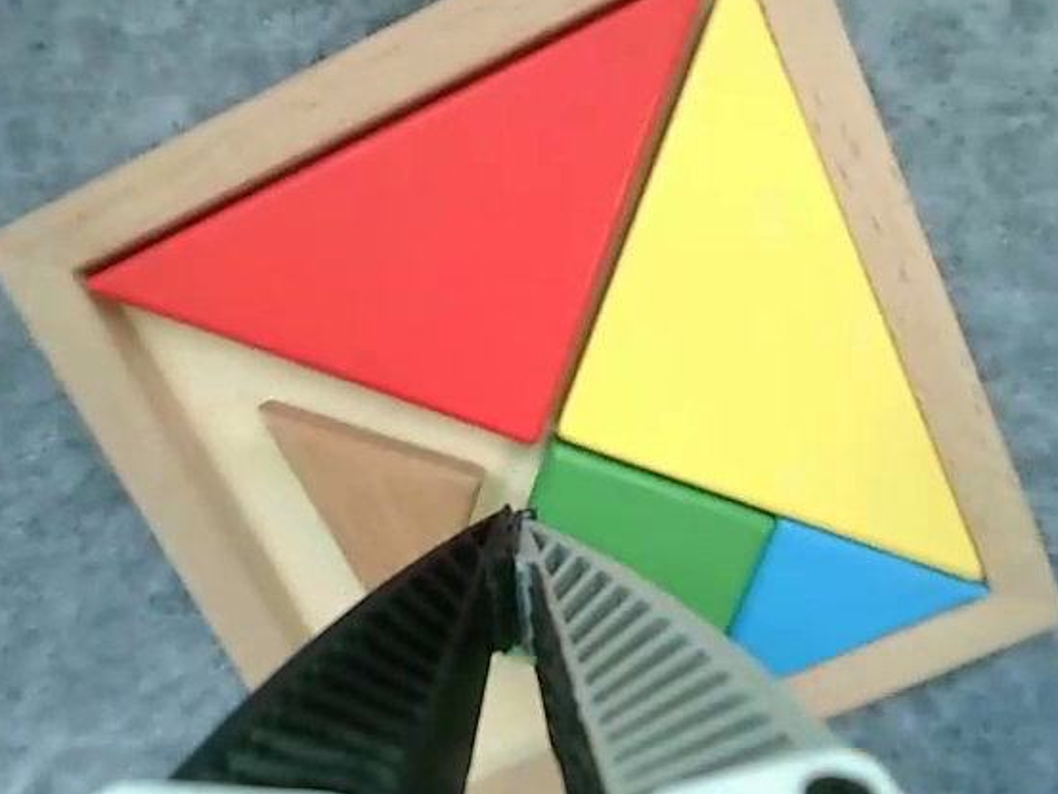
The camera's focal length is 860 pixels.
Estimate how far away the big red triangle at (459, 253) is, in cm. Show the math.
True size ≈ 4.6 cm
Edge pixels: (392, 122), (546, 424)
Size in pixels = √((546 − 392)² + (424 − 122)²) = 339 px
Depth = focal length × true size / size in pixels = 860 × 4.6 / 339 = 11.7 cm
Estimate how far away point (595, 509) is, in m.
0.127
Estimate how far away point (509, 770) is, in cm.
14.5
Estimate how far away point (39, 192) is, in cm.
13.0
